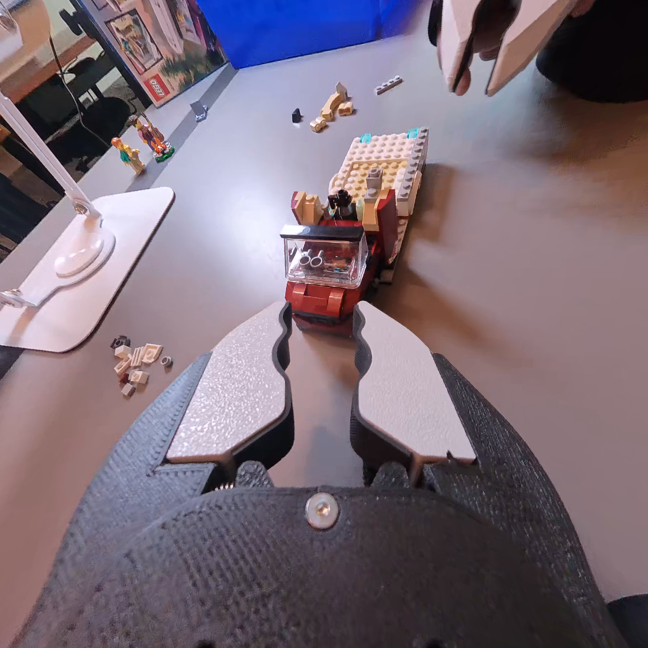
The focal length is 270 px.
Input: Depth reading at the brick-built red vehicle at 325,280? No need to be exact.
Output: 16 centimetres
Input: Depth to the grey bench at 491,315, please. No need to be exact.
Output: 16 centimetres
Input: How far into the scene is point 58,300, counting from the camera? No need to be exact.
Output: 29 centimetres
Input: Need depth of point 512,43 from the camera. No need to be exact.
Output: 15 centimetres
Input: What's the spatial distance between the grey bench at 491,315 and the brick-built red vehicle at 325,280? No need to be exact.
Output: 10 centimetres
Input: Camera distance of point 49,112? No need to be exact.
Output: 146 centimetres
